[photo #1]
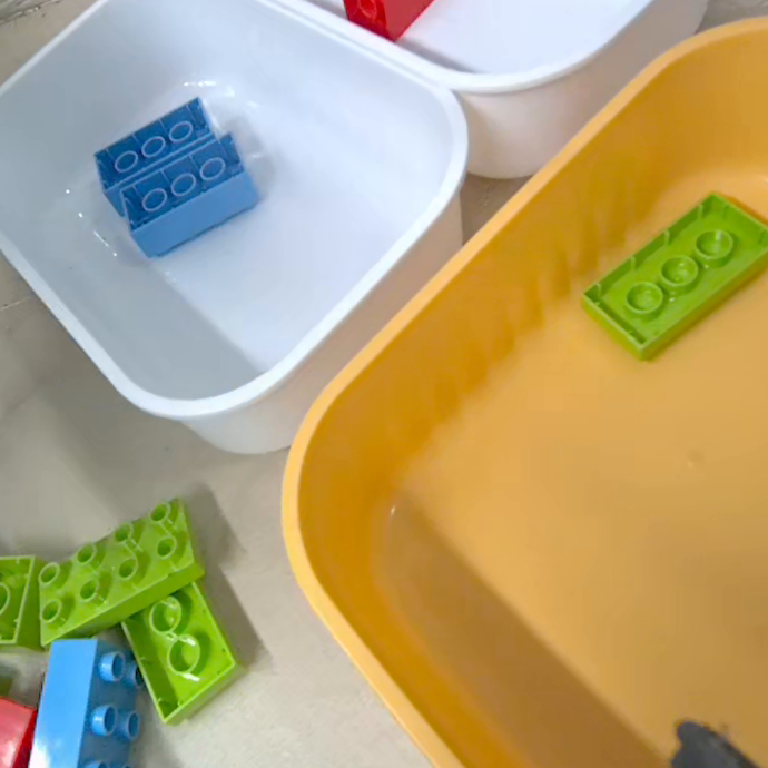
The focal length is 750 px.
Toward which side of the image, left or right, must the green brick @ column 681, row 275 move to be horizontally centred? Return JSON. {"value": "left"}
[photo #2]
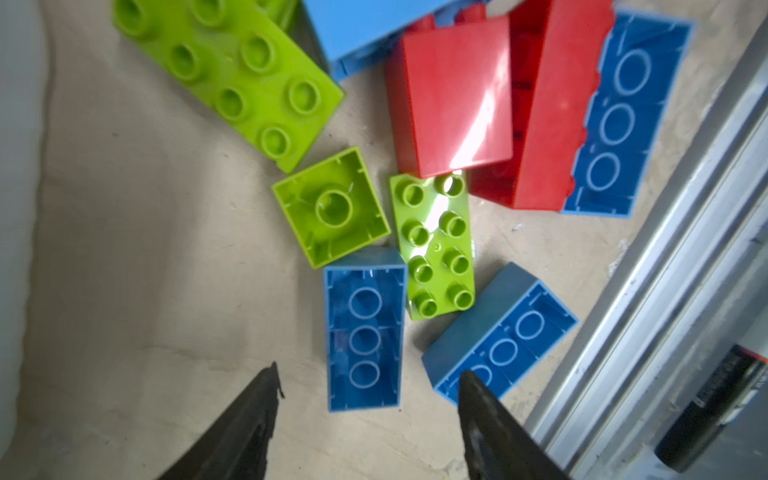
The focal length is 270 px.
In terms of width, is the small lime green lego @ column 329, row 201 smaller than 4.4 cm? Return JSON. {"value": true}
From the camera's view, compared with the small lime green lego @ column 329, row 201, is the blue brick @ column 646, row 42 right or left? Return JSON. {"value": "right"}
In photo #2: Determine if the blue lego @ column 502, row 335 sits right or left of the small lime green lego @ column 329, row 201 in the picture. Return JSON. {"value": "right"}
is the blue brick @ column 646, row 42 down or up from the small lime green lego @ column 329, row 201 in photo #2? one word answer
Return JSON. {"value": "up"}
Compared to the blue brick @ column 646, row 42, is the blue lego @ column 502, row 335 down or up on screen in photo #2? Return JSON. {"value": "down"}
